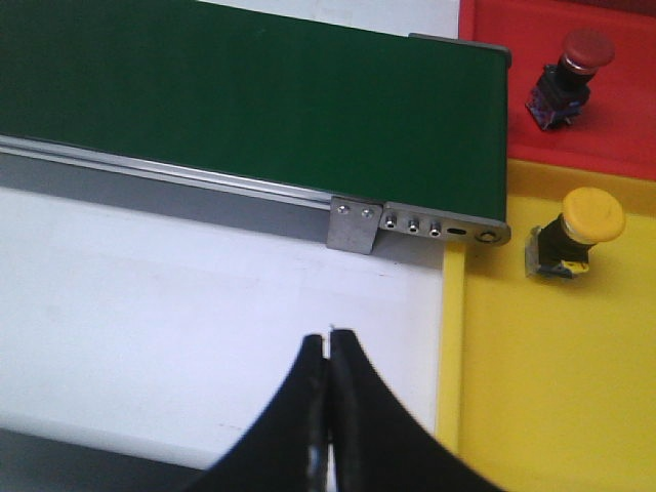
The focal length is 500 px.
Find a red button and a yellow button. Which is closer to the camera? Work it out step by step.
Red button: at (588, 48), depth ≈ 37.7 cm
Yellow button: at (592, 214), depth ≈ 31.3 cm
Compare the depths: 31.3 < 37.7
Closer to the camera: yellow button
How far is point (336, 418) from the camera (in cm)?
8.8
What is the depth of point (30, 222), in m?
0.374
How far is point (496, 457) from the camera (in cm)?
31.3
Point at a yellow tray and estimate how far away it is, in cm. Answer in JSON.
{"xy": [547, 402], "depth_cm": 33.0}
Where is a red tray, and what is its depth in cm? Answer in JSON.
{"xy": [611, 138], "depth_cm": 43.7}
